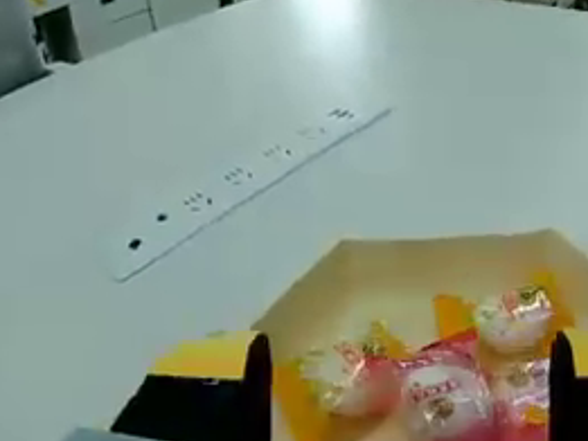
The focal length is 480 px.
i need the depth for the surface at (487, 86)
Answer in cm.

I'd say 43.9 cm.

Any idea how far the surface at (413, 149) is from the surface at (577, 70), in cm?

24.1 cm or so.

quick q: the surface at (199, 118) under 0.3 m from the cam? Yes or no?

No.

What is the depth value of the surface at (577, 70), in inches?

Its depth is about 17.0 in.

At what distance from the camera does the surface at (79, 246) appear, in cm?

It's roughly 34.9 cm from the lens.

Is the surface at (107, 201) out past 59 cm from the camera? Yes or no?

No.

